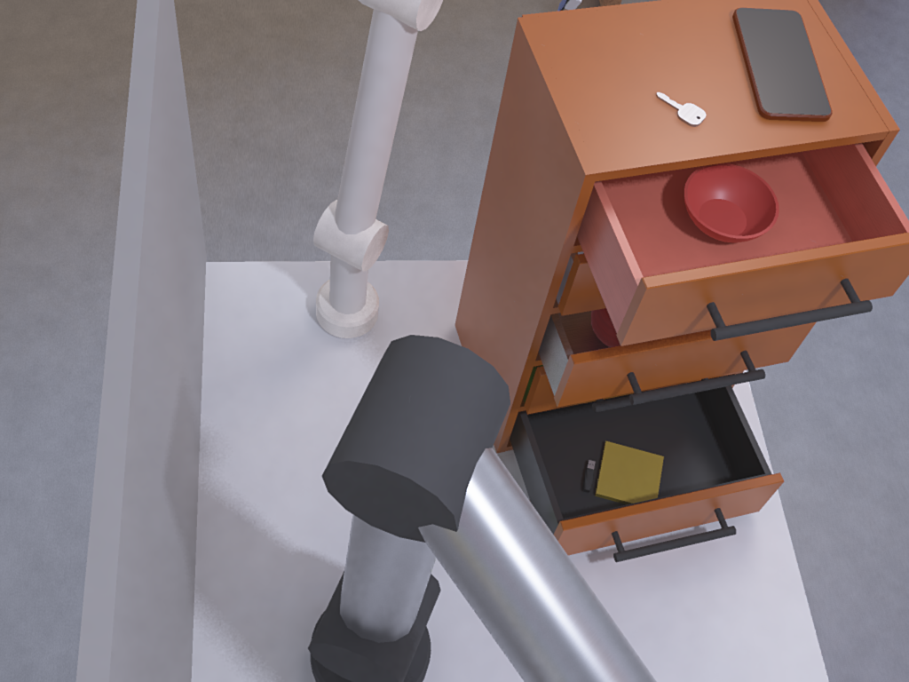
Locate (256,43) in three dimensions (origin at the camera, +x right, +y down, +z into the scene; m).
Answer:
(-0.484, -0.724, 2.691)

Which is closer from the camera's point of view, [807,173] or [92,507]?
[92,507]

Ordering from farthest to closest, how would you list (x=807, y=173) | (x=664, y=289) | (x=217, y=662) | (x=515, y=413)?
1. (x=515, y=413)
2. (x=217, y=662)
3. (x=807, y=173)
4. (x=664, y=289)

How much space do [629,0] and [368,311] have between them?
1.804m

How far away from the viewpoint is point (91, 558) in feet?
2.408

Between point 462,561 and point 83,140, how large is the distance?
78.28 inches

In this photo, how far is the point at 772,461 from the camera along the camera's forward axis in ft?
7.300

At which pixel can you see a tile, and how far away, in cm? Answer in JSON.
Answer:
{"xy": [628, 474], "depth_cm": 138.6}

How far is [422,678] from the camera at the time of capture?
121.3 centimetres

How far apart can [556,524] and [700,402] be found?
310 mm

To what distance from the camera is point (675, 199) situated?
1090 millimetres

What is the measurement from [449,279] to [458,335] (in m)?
0.094

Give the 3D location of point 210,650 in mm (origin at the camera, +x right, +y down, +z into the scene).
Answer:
(-272, 346, 1234)

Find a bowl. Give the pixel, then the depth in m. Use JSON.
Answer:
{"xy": [731, 202], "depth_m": 1.090}

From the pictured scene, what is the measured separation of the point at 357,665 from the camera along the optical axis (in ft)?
3.616

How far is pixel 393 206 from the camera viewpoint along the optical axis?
2.468m

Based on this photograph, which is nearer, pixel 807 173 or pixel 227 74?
pixel 807 173

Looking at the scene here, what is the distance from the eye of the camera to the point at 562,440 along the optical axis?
141.1 centimetres

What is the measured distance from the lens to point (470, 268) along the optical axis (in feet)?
4.521
